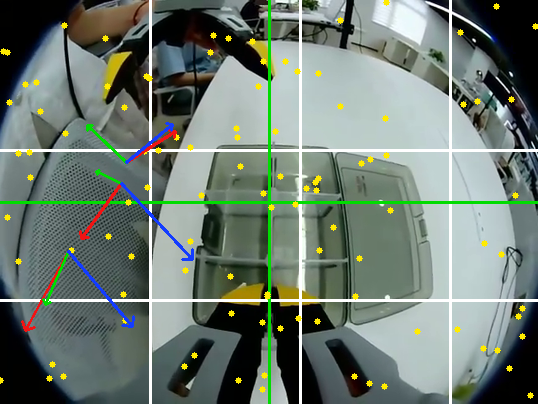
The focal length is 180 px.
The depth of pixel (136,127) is 20.3 centimetres.
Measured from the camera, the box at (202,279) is 12.5 centimetres away.
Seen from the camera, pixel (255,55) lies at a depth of 11.7 centimetres.
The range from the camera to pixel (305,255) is 16.8 centimetres.
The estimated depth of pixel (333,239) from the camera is 15.1 centimetres.
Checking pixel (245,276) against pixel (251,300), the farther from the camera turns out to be pixel (245,276).
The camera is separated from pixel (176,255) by 17.0 centimetres.
